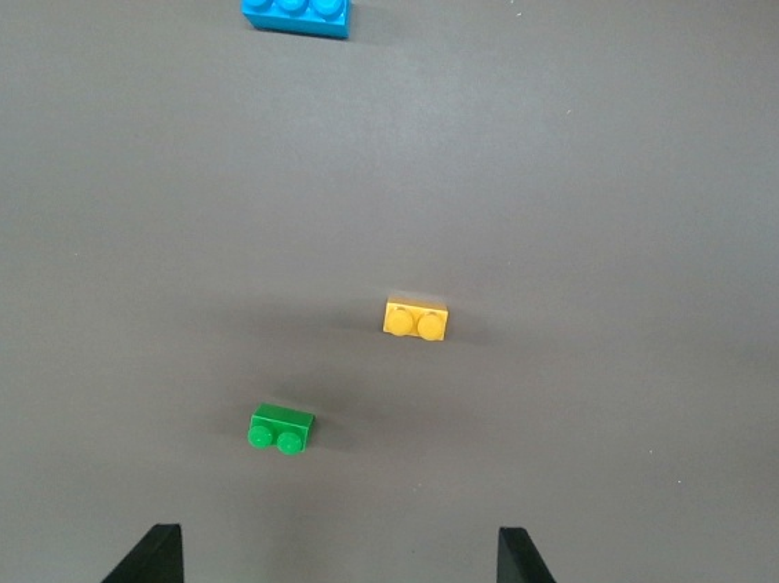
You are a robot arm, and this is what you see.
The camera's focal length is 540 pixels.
Operator: To set a cup at the far left of the pair in the image, next to which object should it go, the green brick at column 276, row 426 or the small orange-yellow plastic two-stud block at column 407, row 317?
Robot: the green brick
Operator: If the screen darkens row by row starting at the top, which of the small orange-yellow plastic two-stud block at column 407, row 317 or the green brick at column 276, row 426 goes dark first?
Robot: the small orange-yellow plastic two-stud block
Operator: To crop this photo so the small orange-yellow plastic two-stud block at column 407, row 317 stays in but the green brick at column 276, row 426 is cut off, which side should I trim from, right or left?
Robot: left
